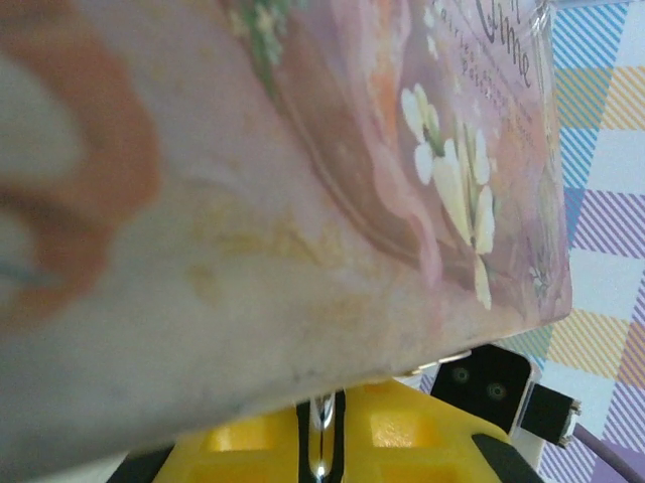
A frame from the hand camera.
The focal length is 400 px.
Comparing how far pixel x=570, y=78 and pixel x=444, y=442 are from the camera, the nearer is pixel x=444, y=442.
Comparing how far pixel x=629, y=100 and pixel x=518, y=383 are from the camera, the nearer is pixel x=518, y=383.
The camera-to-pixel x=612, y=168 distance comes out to 22 in.
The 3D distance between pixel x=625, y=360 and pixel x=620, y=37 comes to 18 in.
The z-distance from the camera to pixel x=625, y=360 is 22 in.
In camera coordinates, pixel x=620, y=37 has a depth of 22 in.
